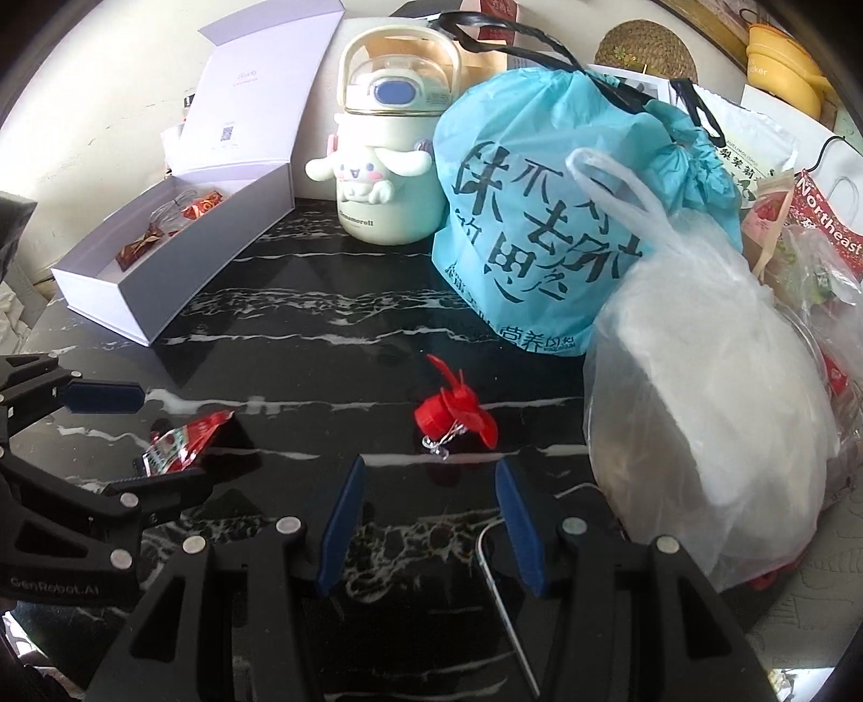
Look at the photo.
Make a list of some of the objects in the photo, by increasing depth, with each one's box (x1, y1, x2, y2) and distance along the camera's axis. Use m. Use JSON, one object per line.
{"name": "blue drawstring bag", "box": [433, 12, 742, 356], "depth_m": 0.147}
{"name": "red plastic toy", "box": [415, 354, 498, 458], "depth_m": 0.151}
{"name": "white thermos bottle", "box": [306, 25, 461, 245], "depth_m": 0.190}
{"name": "red snack wrapper", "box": [182, 191, 224, 220], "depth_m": 0.267}

